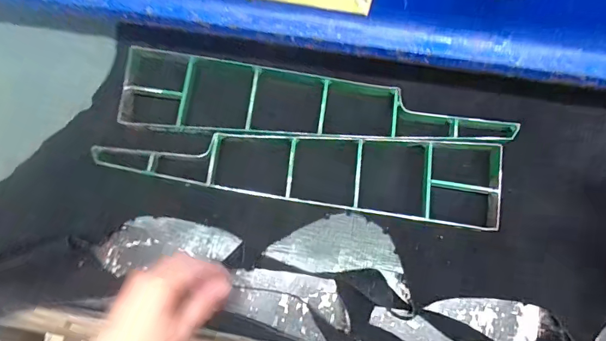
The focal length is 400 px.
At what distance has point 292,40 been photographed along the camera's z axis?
1.414 ft

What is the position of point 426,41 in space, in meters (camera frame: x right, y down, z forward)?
(0.129, -0.135, 0.415)

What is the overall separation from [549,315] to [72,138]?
63.8 cm

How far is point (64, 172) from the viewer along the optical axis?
516 millimetres

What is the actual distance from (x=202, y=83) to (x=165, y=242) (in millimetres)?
208

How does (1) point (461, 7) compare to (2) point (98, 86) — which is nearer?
(1) point (461, 7)

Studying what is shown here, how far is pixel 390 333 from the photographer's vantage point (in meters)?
0.486

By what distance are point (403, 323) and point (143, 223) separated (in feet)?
1.138

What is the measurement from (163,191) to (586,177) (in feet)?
1.737

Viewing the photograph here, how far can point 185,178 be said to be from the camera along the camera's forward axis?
49.5cm

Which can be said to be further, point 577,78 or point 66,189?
point 66,189

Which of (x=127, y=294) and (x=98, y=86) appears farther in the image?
(x=98, y=86)

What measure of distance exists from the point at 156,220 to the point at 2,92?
26.4cm

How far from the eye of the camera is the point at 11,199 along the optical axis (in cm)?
52.6

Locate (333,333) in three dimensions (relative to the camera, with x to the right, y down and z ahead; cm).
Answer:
(3.7, 19.9, 48.6)

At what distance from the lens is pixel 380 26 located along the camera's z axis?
1.344ft

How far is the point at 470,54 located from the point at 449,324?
1.046ft

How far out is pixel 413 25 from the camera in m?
0.412

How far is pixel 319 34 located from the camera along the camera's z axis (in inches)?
16.60

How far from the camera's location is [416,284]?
47.7 centimetres

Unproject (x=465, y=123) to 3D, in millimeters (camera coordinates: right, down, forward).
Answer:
(197, -57, 484)
